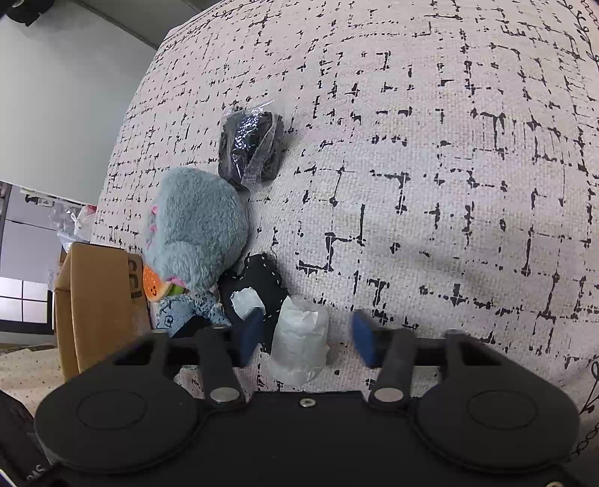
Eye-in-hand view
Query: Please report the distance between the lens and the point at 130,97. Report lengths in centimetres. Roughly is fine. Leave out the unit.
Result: 107
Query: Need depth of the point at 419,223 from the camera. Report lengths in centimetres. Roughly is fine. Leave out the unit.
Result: 14
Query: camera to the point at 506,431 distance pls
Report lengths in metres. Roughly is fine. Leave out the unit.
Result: 0.04
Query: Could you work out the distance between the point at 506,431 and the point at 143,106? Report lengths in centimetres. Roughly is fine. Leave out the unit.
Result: 52
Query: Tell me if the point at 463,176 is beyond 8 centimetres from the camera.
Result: yes
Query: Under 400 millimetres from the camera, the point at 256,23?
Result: yes
